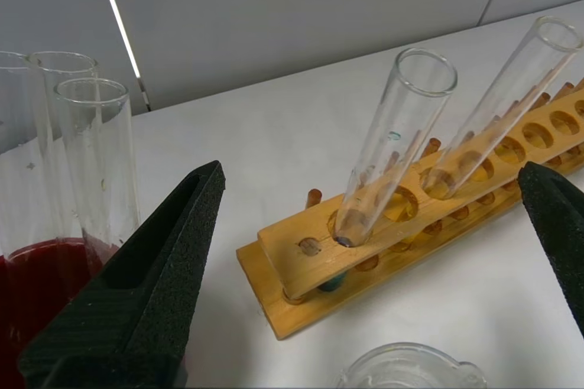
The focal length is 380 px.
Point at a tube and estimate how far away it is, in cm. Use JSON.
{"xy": [550, 45], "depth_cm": 12.5}
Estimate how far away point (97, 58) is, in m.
0.281
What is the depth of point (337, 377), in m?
0.228
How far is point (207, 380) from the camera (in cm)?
21.9
